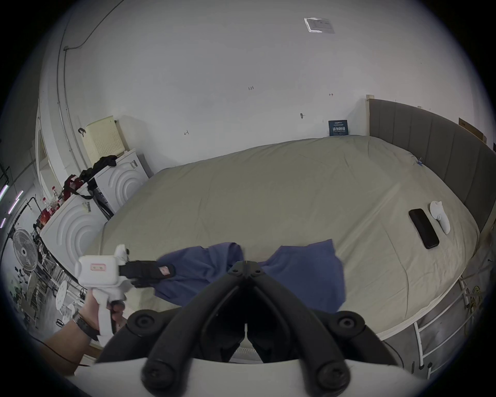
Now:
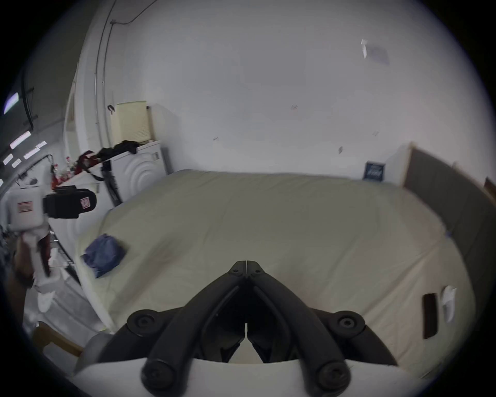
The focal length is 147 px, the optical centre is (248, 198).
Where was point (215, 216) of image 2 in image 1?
[202, 193]
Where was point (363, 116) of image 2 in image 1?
[316, 81]
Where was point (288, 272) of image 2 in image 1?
[273, 214]
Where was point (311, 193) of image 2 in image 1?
[281, 156]
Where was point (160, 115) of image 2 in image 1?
[129, 125]
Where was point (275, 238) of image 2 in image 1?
[256, 194]
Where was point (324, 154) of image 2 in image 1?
[287, 122]
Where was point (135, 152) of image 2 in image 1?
[114, 164]
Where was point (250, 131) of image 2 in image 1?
[216, 117]
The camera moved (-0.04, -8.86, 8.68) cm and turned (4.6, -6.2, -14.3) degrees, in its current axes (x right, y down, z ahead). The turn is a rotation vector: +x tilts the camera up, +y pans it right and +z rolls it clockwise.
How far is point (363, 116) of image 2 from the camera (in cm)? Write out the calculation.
Same point in image 1: (316, 81)
Lens distortion: too large to triangulate
Depth by eye ≈ 69.4 cm
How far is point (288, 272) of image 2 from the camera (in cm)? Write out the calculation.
Same point in image 1: (273, 214)
Lens distortion: too large to triangulate
Depth by eye ≈ 34.8 cm
